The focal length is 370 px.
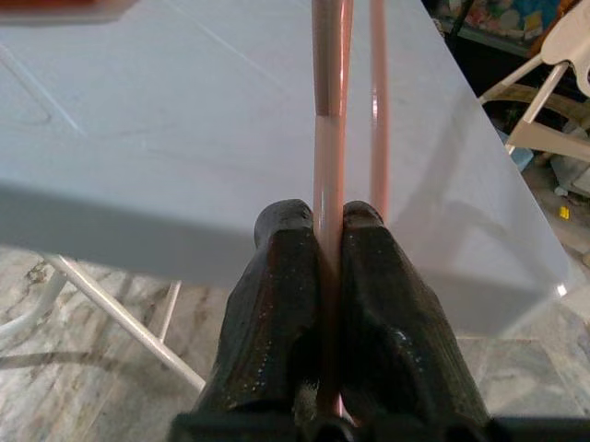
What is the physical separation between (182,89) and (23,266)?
93.9 cm

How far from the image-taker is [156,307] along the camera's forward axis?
0.896 m

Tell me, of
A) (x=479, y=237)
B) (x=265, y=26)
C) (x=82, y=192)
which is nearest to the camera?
(x=82, y=192)

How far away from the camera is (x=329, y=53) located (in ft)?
0.252

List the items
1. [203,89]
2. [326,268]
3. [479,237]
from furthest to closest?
[203,89] > [479,237] > [326,268]

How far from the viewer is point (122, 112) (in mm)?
165

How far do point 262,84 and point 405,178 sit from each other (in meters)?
0.096

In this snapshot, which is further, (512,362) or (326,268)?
(512,362)

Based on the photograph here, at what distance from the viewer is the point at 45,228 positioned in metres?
0.138

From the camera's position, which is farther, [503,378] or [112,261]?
[503,378]

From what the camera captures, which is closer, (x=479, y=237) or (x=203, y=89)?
(x=479, y=237)

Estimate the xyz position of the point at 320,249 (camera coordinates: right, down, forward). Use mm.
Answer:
(5, 6, 76)

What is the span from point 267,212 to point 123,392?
0.813m

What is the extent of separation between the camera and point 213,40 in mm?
235

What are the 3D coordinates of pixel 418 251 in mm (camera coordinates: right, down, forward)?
(49, 13, 147)

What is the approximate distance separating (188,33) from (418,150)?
0.160m

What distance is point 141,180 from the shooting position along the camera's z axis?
0.140 metres

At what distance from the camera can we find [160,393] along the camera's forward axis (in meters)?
0.774

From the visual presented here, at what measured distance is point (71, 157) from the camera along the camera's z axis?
0.461 feet

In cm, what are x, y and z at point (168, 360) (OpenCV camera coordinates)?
(-23.7, 26.9, 70.9)

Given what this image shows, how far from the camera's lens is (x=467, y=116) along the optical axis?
0.783ft

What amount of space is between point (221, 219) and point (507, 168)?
0.527 ft

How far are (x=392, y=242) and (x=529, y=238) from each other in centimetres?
12.7
